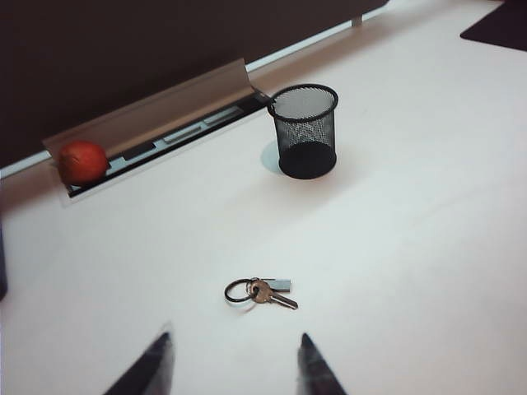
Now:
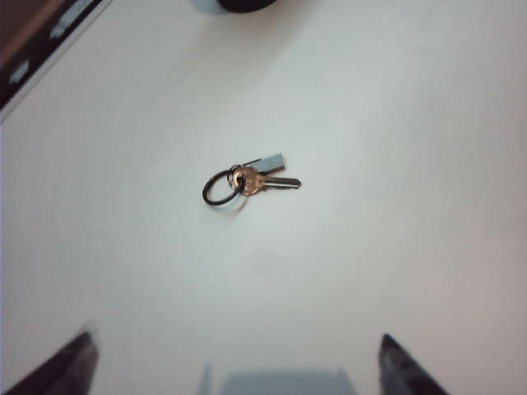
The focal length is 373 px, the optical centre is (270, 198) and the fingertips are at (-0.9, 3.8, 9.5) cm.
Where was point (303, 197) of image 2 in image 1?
[296, 316]
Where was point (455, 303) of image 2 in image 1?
out of view
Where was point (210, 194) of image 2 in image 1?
[230, 292]
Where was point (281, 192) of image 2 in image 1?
[281, 308]
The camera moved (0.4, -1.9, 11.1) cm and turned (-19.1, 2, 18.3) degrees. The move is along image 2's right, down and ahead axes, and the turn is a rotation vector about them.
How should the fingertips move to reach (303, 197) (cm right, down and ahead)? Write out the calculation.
Same point in image 1: (296, 316)
Lens distortion: small, but the parallax is too slight for a reliable depth
Depth ≈ 27.9 cm
Right of the camera = (x - centre x) × depth / focal length = (303 - 270) × 27.9 / 373 = 2.5 cm
Down from the camera = (y - centre y) × depth / focal length = (197 - 198) × 27.9 / 373 = -0.1 cm
From the fingertips = (right, down, depth) - fingertips = (2.5, -0.1, 27.9) - (-0.9, 3.8, 9.5) = (3.4, -3.9, 18.4) cm
Would the fingertips close on that exact spot? no
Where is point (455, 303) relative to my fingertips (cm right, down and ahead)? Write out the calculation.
Same point in image 1: out of view, so can't triangulate
Depth ≈ 22.3 cm
Right of the camera = (x - centre x) × depth / focal length = (455 - 270) × 22.3 / 373 = 11.1 cm
Down from the camera = (y - centre y) × depth / focal length = (303 - 198) × 22.3 / 373 = 6.3 cm
From the fingertips = (right, down, depth) - fingertips = (11.1, 6.3, 22.3) - (-0.9, 3.8, 9.5) = (12.0, 2.5, 12.8) cm
Would the fingertips close on that exact spot? no
